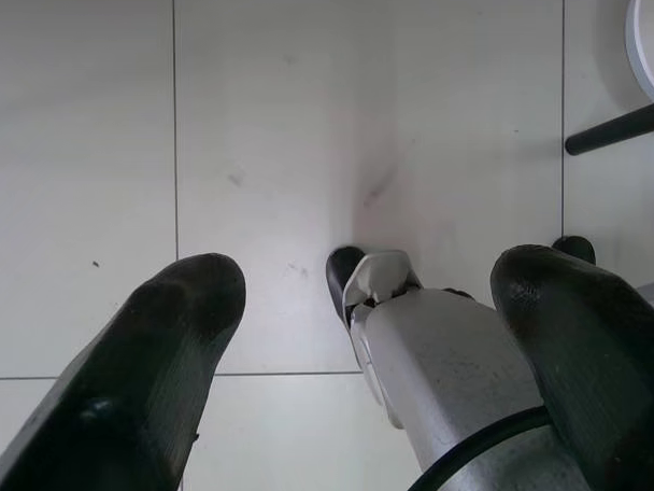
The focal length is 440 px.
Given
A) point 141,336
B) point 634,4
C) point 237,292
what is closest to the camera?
point 141,336

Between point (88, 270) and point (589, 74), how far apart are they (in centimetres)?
80.0

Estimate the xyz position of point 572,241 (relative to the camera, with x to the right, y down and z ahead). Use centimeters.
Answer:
(37.7, -0.6, 66.5)

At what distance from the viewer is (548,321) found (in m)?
0.081

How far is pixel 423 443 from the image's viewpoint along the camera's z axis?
162 mm

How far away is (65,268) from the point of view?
644 mm

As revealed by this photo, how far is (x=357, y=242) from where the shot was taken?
2.157 feet

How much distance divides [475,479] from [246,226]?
1.832ft

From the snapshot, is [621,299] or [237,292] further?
[237,292]

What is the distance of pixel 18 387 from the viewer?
2.177 feet

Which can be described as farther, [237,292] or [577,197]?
[577,197]

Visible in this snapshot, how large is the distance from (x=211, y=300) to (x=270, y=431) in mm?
656

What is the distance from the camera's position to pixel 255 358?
66.6 cm

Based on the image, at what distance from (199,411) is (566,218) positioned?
701 mm

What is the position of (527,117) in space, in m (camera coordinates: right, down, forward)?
(0.300, -0.191, 0.647)

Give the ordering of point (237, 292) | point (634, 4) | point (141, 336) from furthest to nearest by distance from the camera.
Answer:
point (634, 4), point (237, 292), point (141, 336)

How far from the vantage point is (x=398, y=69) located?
0.642 meters

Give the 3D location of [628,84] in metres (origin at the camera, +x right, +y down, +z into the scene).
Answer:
(0.455, -0.242, 0.648)

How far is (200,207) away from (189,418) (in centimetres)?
60.5

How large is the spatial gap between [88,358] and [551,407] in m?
0.081

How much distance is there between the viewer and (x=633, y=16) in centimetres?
60.1

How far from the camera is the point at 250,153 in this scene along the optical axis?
0.648 m
